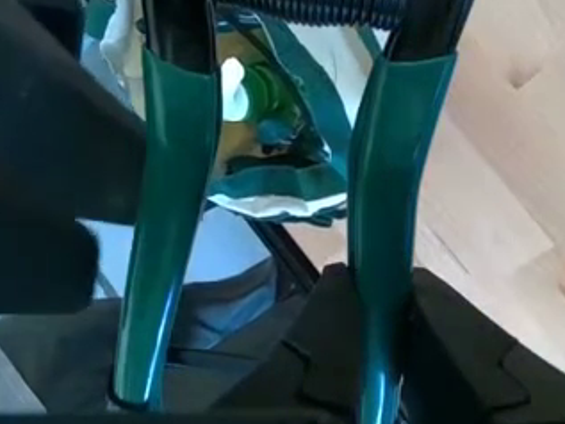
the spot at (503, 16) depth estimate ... 34.4 cm
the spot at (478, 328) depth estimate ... 7.8 cm
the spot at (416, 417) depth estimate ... 8.7 cm
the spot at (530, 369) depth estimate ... 6.6 cm
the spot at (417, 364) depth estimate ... 8.4 cm
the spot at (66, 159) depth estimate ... 10.4 cm
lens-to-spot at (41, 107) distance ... 10.2 cm
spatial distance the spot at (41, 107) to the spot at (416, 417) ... 8.0 cm
